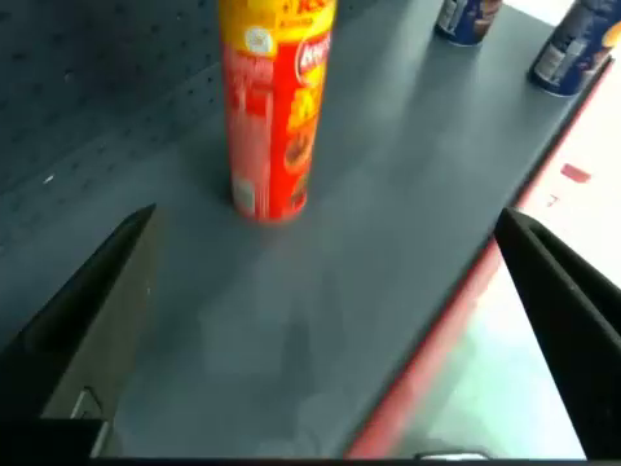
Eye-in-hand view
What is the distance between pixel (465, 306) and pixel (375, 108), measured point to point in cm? 24.0
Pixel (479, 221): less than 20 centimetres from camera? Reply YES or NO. NO
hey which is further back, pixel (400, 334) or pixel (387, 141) pixel (387, 141)
